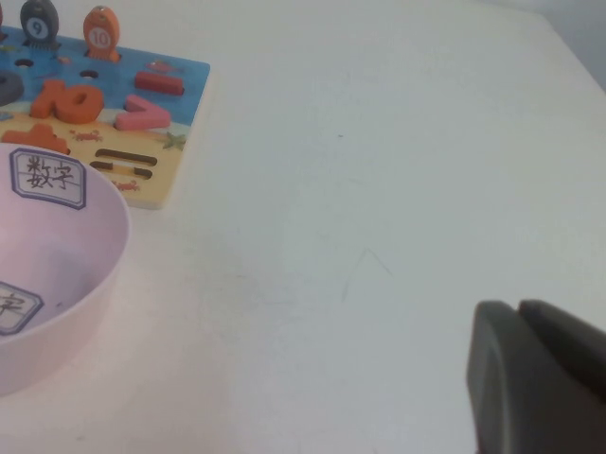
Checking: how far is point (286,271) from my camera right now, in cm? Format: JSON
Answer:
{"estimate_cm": 30.1}
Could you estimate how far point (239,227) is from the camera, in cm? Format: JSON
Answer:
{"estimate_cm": 32.1}
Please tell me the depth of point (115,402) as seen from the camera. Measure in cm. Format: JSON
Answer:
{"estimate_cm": 23.0}
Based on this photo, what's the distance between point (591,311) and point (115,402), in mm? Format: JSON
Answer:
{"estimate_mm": 251}
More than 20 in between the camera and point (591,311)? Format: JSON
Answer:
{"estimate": false}
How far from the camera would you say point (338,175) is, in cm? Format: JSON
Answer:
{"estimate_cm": 37.7}
